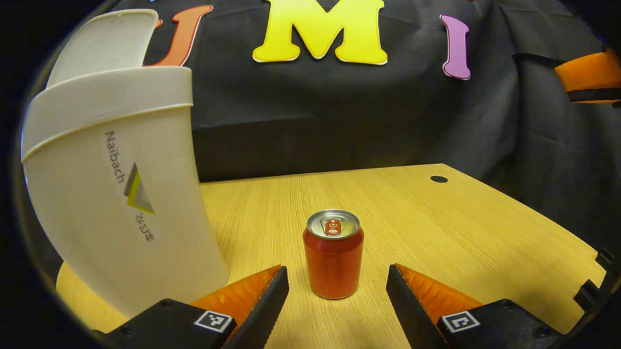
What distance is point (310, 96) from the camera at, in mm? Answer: 496 mm.
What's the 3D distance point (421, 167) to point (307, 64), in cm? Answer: 48.7 cm.
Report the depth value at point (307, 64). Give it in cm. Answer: 46.3 cm.
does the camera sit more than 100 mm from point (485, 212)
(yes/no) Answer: Yes.
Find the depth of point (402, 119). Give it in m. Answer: 0.557 m.
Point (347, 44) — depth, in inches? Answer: 17.6 in.
